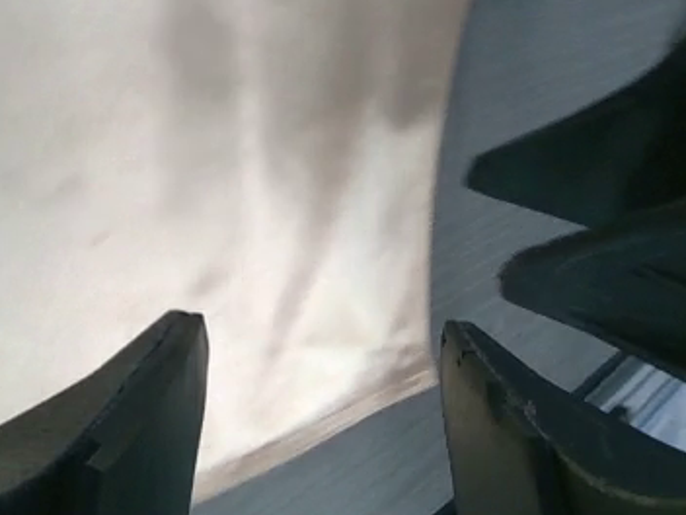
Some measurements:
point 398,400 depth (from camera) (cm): 40.1
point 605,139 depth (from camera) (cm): 28.1
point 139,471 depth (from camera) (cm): 9.8
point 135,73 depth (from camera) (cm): 24.0
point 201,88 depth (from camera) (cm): 26.1
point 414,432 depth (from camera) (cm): 42.1
